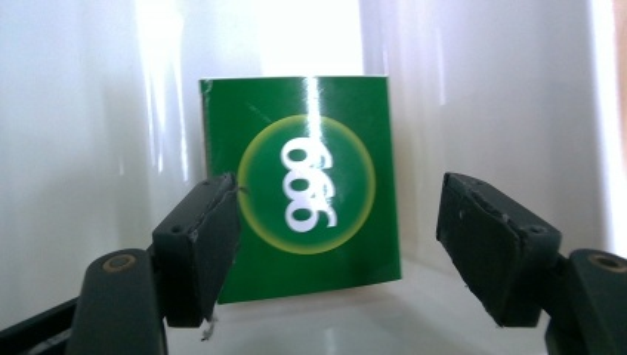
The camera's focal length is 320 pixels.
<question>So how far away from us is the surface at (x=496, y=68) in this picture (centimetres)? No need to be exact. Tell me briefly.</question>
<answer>Relative to the camera, the surface at (x=496, y=68) sits at a depth of 23 centimetres.</answer>
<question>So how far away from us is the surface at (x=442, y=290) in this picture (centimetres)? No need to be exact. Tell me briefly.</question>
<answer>Relative to the camera, the surface at (x=442, y=290) sits at a depth of 22 centimetres.</answer>
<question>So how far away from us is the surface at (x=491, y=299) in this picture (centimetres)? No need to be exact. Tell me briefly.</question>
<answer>Relative to the camera, the surface at (x=491, y=299) sits at a depth of 8 centimetres.</answer>
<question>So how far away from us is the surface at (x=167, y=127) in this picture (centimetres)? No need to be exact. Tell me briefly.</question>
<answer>Relative to the camera, the surface at (x=167, y=127) sits at a depth of 19 centimetres.</answer>
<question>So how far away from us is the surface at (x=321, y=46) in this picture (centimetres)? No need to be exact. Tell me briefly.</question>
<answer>Relative to the camera, the surface at (x=321, y=46) sits at a depth of 21 centimetres.</answer>
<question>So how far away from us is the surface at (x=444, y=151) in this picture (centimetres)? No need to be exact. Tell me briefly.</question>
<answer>Relative to the camera, the surface at (x=444, y=151) sits at a depth of 22 centimetres.</answer>
